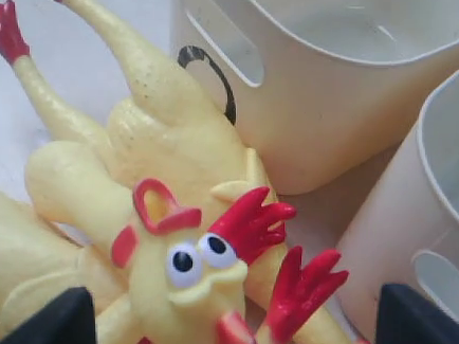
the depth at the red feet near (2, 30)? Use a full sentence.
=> The camera sees the red feet near (2, 30) at a depth of 31.5 cm.
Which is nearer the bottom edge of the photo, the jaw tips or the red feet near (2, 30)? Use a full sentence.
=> The jaw tips are closer to the bottom edge than the red feet near (2, 30).
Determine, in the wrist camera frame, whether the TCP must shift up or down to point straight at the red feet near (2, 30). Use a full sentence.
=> Seen from the hand camera, aiming at the red feet near (2, 30) calls for a shift up.
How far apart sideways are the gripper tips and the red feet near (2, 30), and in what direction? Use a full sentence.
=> Measured left/right from the fingertips, the red feet near (2, 30) sits 13.8 cm left.
